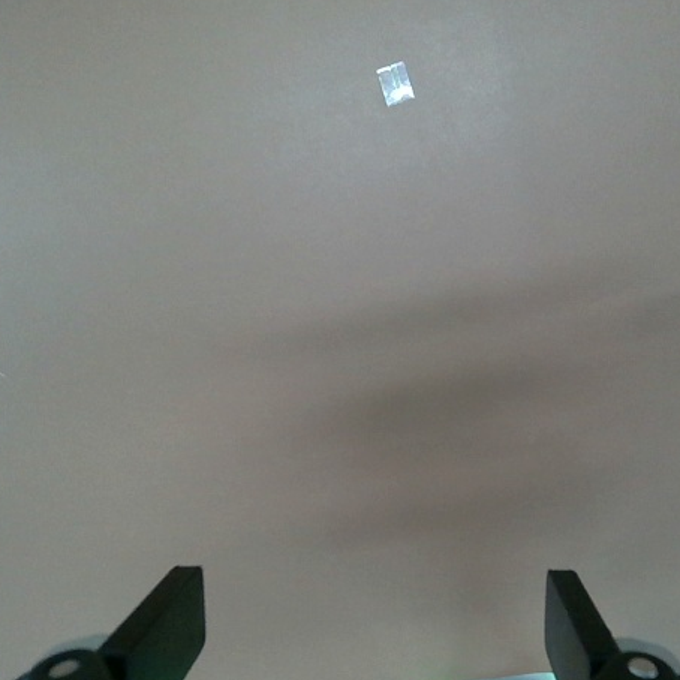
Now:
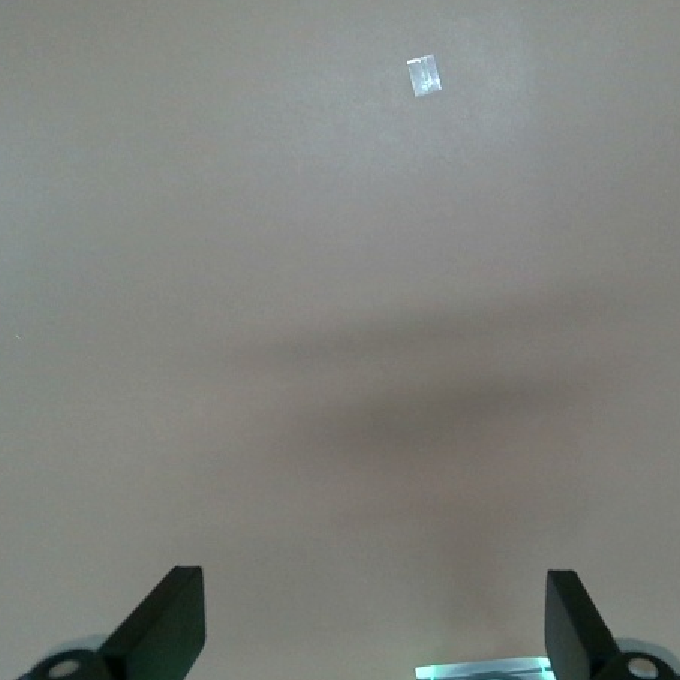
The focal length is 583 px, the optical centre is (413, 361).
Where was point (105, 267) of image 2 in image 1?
[85, 299]
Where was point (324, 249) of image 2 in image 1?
[304, 269]
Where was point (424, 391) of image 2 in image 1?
[417, 408]
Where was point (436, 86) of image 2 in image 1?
[408, 94]
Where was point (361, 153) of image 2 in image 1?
[336, 168]
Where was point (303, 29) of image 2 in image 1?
[267, 44]
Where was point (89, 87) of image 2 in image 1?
[54, 118]
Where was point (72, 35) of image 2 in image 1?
[33, 65]
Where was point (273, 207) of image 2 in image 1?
[249, 229]
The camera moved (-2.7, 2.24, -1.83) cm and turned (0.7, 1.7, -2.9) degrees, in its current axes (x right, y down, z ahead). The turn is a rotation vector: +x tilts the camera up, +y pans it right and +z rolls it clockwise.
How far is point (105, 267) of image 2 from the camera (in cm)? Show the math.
Match in image 1: (85, 299)
Lens distortion: small
With the camera's turn undone = (85, 299) rotated by (-0.7, -1.7, 2.9) degrees = (66, 288)
Parallax in x = 66 - 105 = -39 px
Pixels from centre = 66 - 413 = -347 px
Depth = (focal length · move right - pixels from centre · move ahead) / parallax = (583 · (-2.7) - (-347) · (-1.83)) / (-39) = (-1574.1 - 635.01) / (-39) = -2209.11 / (-39) = 56.6 cm
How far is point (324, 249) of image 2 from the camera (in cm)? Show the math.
Match in image 1: (304, 269)
Lens distortion: small
With the camera's turn undone = (304, 269) rotated by (-0.7, -1.7, 2.9) degrees = (291, 270)
Parallax in x = 291 - 324 = -33 px
Pixels from centre = 291 - 413 = -122 px
Depth = (focal length · move right - pixels from centre · move ahead) / parallax = (583 · (-2.7) - (-122) · (-1.83)) / (-33) = (-1574.1 - 223.26) / (-33) = -1797.36 / (-33) = 54.5 cm
